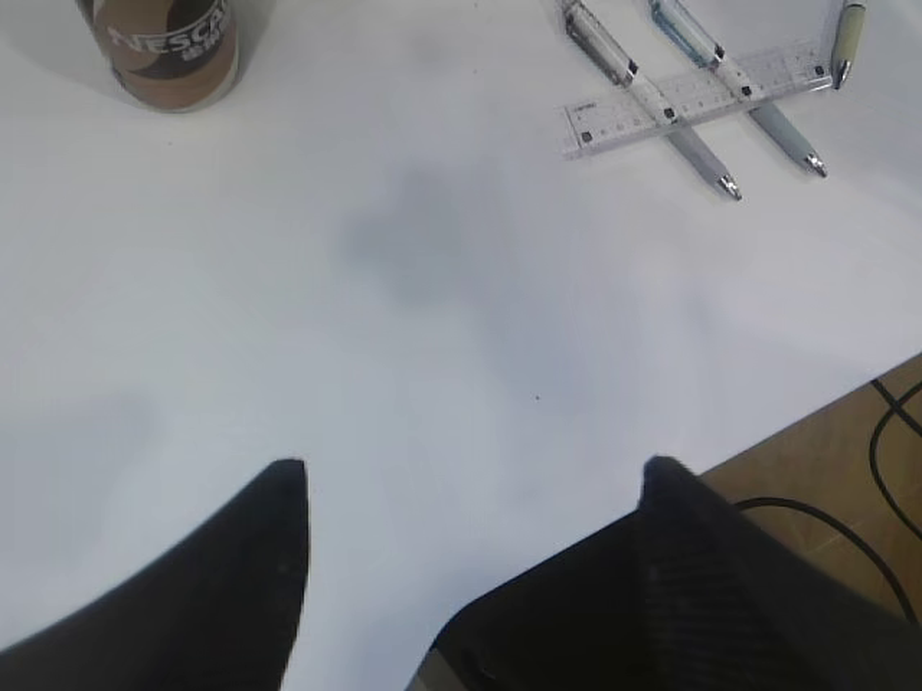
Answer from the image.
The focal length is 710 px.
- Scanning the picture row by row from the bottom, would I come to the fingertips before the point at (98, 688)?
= no
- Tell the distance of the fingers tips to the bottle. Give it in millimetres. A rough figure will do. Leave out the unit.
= 243
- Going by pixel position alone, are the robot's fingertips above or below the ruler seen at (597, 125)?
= below
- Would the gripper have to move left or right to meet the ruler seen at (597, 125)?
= right
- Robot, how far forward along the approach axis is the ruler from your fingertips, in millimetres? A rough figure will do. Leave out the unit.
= 287
